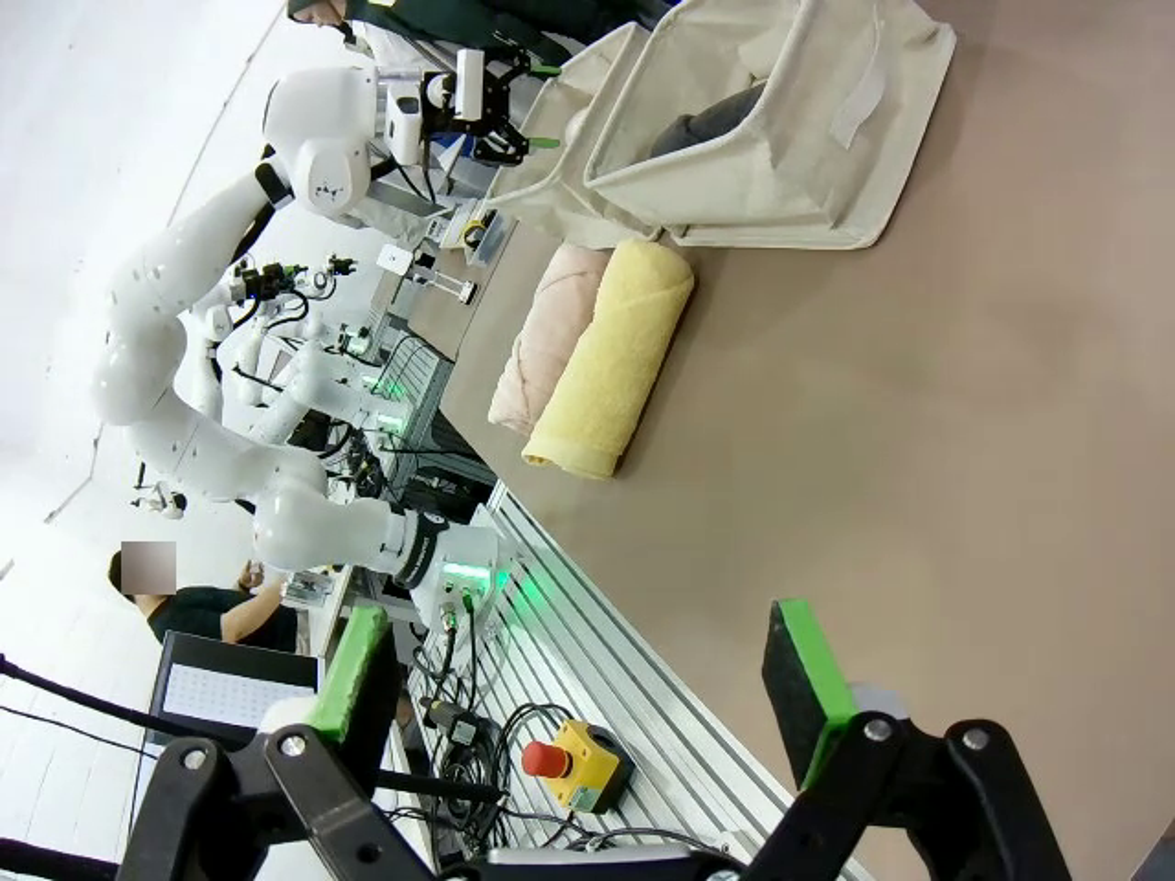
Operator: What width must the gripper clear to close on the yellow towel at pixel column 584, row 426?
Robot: 7.3 centimetres.
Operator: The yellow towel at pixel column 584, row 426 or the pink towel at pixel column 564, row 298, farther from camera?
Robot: The pink towel.
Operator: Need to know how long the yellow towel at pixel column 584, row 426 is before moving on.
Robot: 20.8 centimetres.
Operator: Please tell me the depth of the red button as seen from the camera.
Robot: 63.0 centimetres.
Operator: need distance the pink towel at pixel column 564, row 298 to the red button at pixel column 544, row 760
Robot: 48.3 centimetres.
